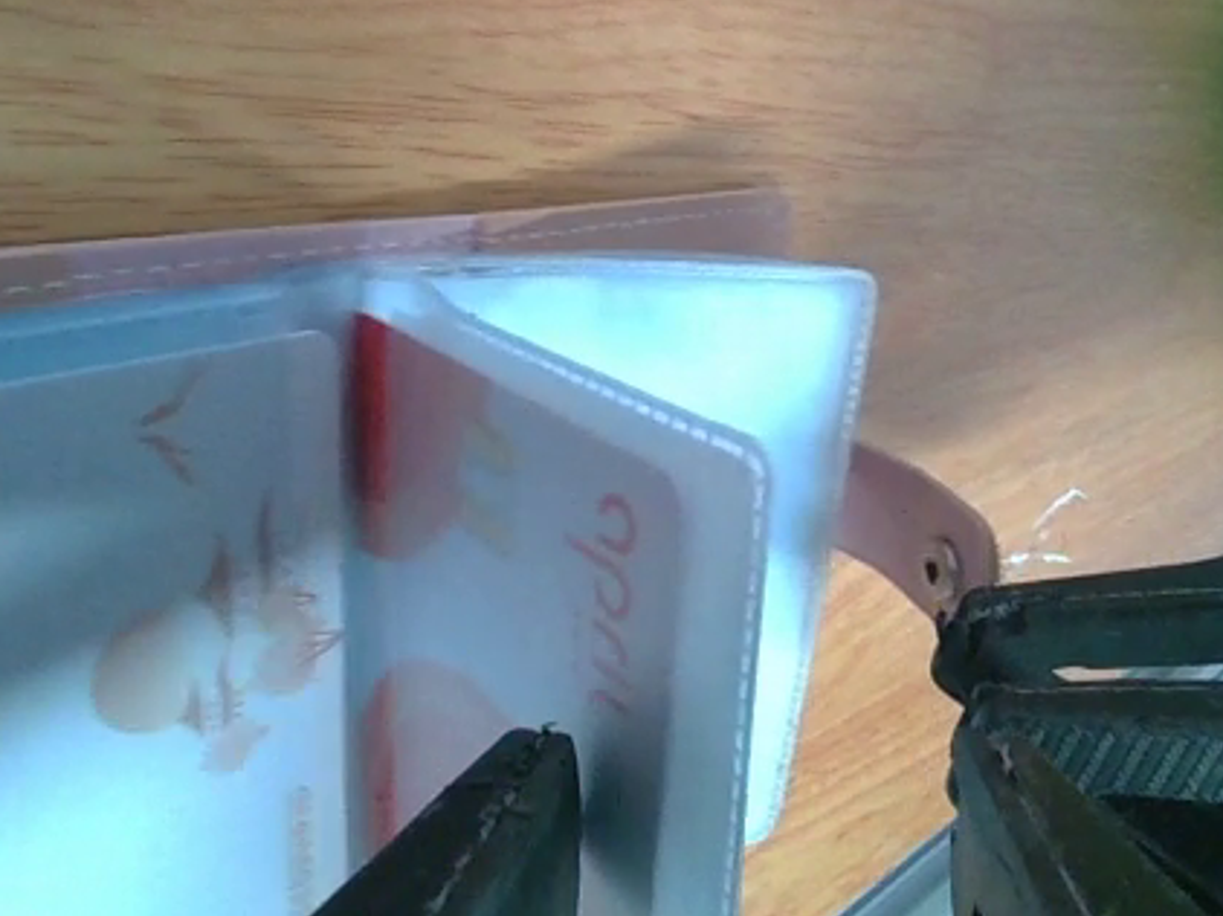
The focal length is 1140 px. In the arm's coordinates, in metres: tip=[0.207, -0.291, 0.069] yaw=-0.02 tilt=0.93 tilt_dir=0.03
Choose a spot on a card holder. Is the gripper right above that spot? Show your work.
Card holder: at (230, 529)
Going straight down, the gripper lands at: (347, 558)
Error right in the picture: about -0.016 m
Error up in the picture: about 0.015 m
Picture right, in the arm's axes = (cos(yaw), sin(yaw)) = (cos(-0.02), sin(-0.02)) = (1.000, -0.020)
Picture up, in the arm's axes = (-sin(yaw), cos(yaw)) = (0.020, 1.000)
Move = error right * picture right + error up * picture up = -0.016 * (1.000, -0.020) + 0.015 * (0.020, 1.000) = (-0.016, 0.015) m
Target = tip + move = (0.207, -0.291) + (-0.016, 0.015) = (0.191, -0.276) m
Length of the move = sqrt((-0.016)^2 + 0.015^2) = 0.022 m
Lined up (within 0.02 m)? 0.022 >= 0.02, so no
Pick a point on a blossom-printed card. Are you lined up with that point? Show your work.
Blossom-printed card: at (94, 813)
Going straight down, the gripper lands at: (347, 558)
Error right in the picture: about -0.033 m
Error up in the picture: about -0.009 m
Picture right, in the arm's axes = (cos(yaw), sin(yaw)) = (cos(-0.02), sin(-0.02)) = (1.000, -0.020)
Picture up, in the arm's axes = (-sin(yaw), cos(yaw)) = (0.020, 1.000)
Move = error right * picture right + error up * picture up = -0.033 * (1.000, -0.020) + (-0.009) * (0.020, 1.000) = (-0.033, -0.008) m
Target = tip + move = (0.207, -0.291) + (-0.033, -0.008) = (0.174, -0.299) m
Length of the move = sqrt((-0.033)^2 + (-0.008)^2) = 0.034 m
Lined up (within 0.02 m)? 0.034 >= 0.02, so no
